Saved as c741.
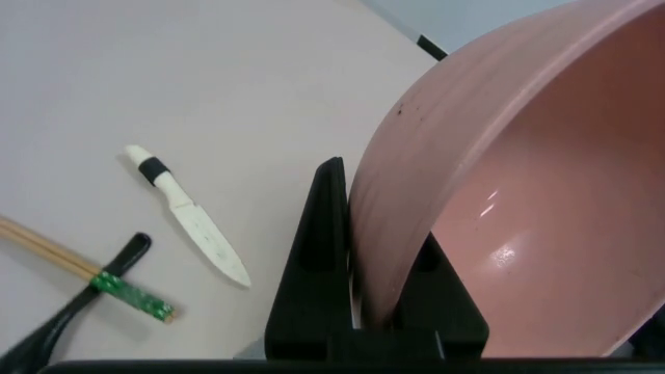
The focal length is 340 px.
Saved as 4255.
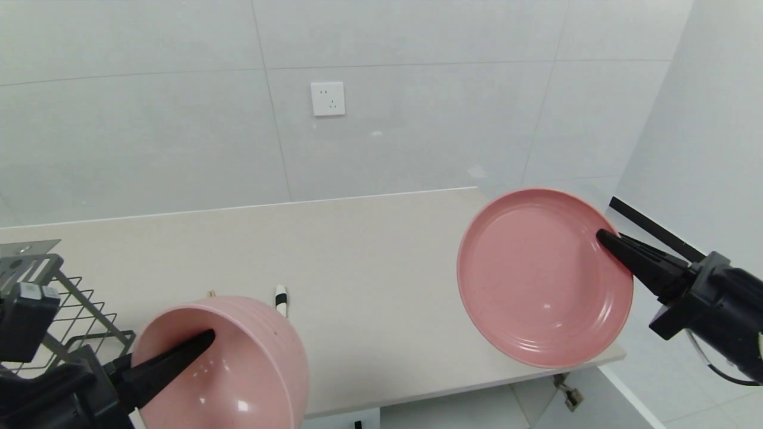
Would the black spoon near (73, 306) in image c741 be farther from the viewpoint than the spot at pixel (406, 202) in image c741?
yep

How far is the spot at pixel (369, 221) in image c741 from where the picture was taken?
79 millimetres.

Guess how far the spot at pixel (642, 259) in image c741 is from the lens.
It's 139 millimetres away.

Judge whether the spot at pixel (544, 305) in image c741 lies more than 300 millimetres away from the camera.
nope

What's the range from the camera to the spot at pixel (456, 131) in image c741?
65 millimetres.

